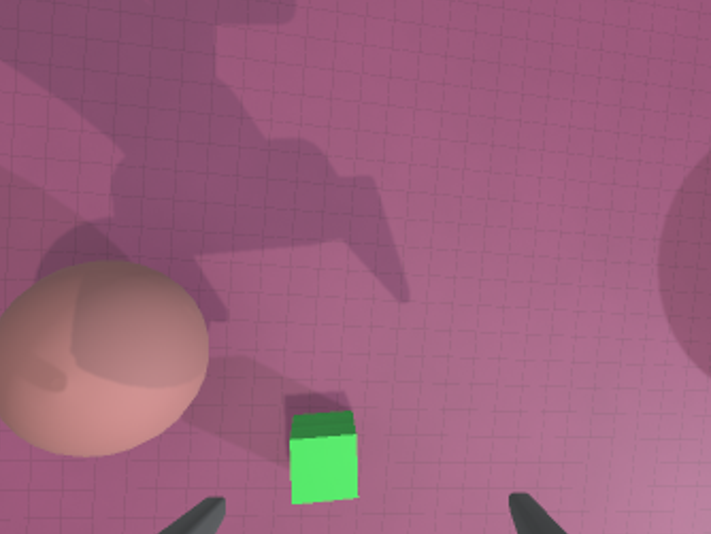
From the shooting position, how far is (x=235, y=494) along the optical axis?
0.737ft

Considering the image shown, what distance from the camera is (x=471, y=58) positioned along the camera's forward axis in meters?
0.216

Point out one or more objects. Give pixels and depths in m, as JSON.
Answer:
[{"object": "ball", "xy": [96, 358], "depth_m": 0.153}, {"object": "block", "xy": [324, 456], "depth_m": 0.199}]

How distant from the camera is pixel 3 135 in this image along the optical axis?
0.683 feet

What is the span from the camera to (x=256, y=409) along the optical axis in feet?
0.730

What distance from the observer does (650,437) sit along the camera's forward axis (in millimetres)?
235

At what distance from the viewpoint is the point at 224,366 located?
22.0 cm

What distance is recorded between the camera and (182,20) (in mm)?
208

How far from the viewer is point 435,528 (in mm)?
232
